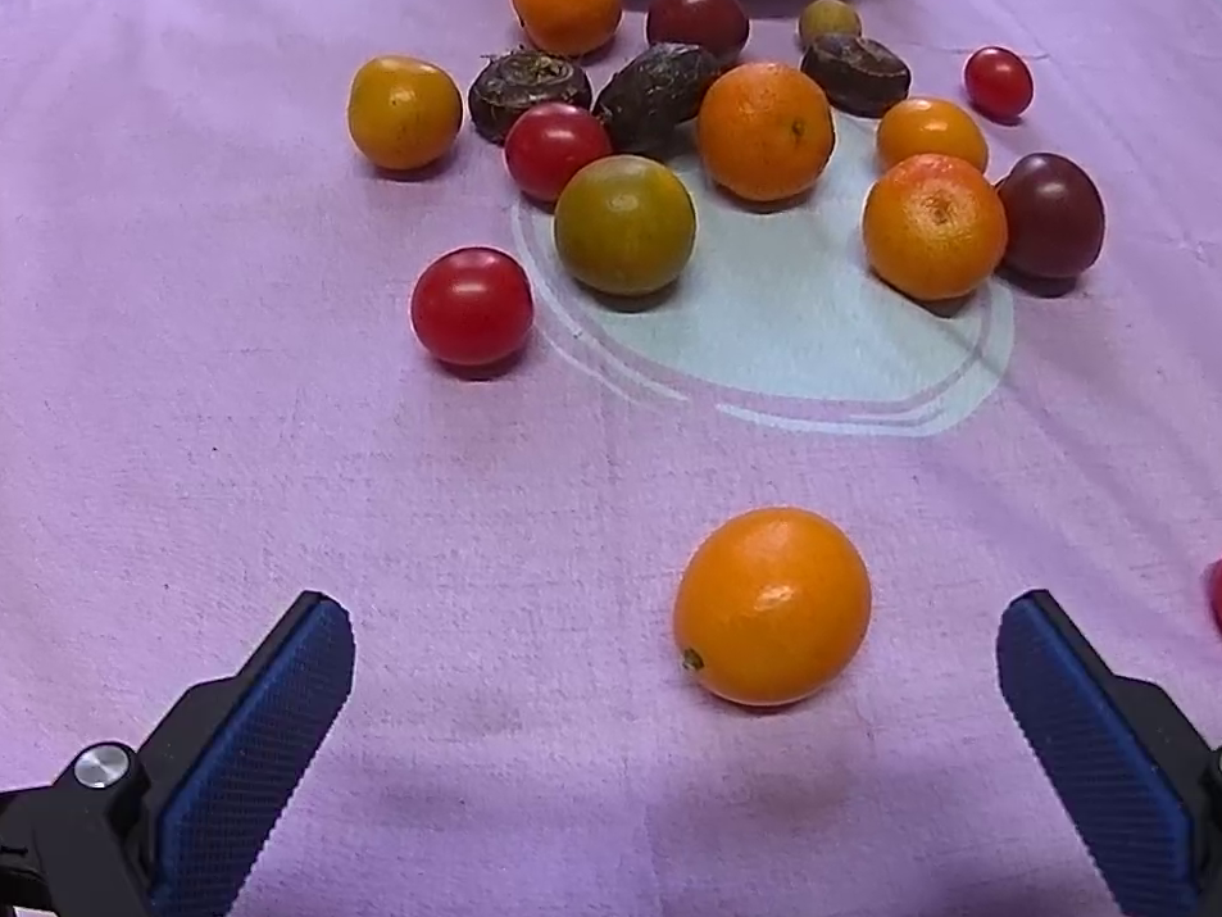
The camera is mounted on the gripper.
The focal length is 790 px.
How much is the width of the orange? [centimetres] Answer in JSON. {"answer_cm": 3.7}
How far is the purple cloth at [42, 372] from the orange at [771, 604]? [centimetres] Answer in JSON. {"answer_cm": 21.1}
Which is nearer in depth, the purple cloth or the orange? Answer in JSON. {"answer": "orange"}
